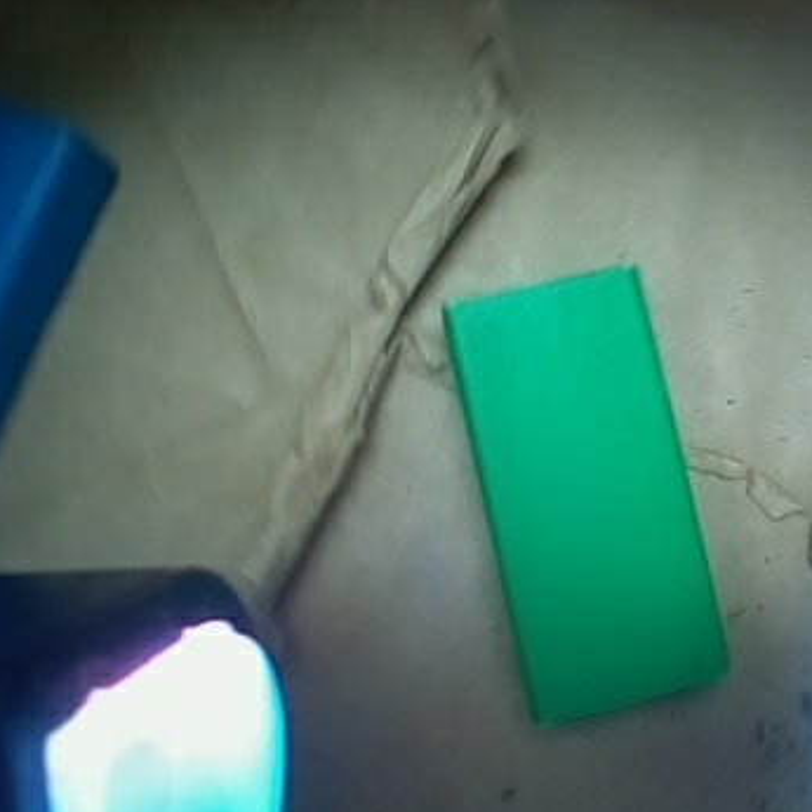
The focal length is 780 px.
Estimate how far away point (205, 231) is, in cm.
12.8
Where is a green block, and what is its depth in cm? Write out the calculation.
Location: (613, 603)
Edge pixels: (541, 287), (634, 702)
Size in pixels = sqrt((634 - 541)^2 + (702 - 287)^2) = 425 px
Physical size ≈ 6.2 cm
Depth = focal length * physical size / size in pixels = 780 * 6.2 / 425 = 11.4 cm
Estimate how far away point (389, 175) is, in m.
0.128
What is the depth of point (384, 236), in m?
0.127
